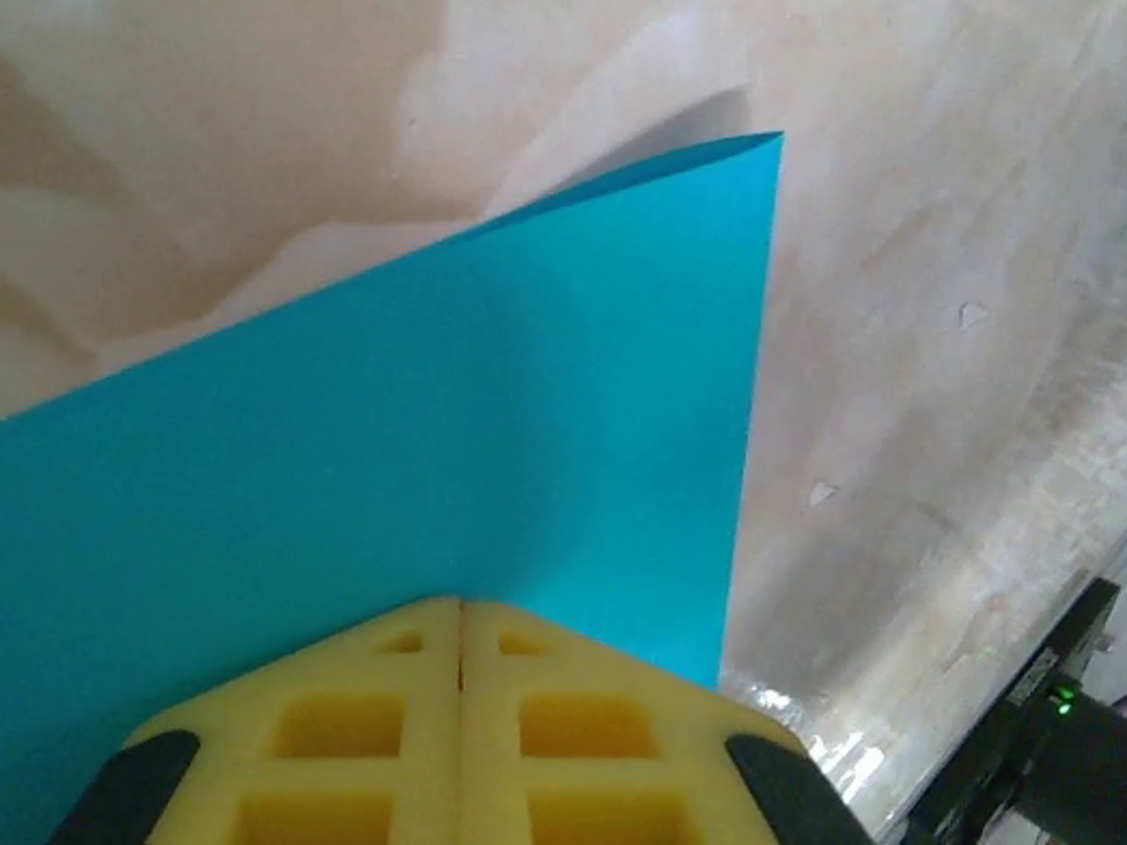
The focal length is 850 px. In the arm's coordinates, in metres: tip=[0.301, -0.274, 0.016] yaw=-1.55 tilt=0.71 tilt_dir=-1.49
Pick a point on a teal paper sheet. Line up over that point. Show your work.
Teal paper sheet: pixel (503, 414)
Where the gripper would land: (452, 637)
Offset right in the image ≈ 0.005 m
Offset up in the image ≈ 0.027 m
Image right, in the arm's axes = (cos(yaw), sin(yaw)) = (cos(-1.55), sin(-1.55)) = (0.021, -1.000)
Image up, in the arm's axes = (-sin(yaw), cos(yaw)) = (1.000, 0.021)
Move = offset right · image right + offset up · image up = 0.005 · (0.021, -1.000) + 0.027 · (1.000, 0.021) = (0.027, -0.004) m
Goal = tip + move = (0.301, -0.274) + (0.027, -0.004) = (0.328, -0.278) m
Length of the move = √(0.027² + (-0.004)²) = 0.027 m
Lined up to begin with (within 0.02 m)? 0.027 ≥ 0.02, so no
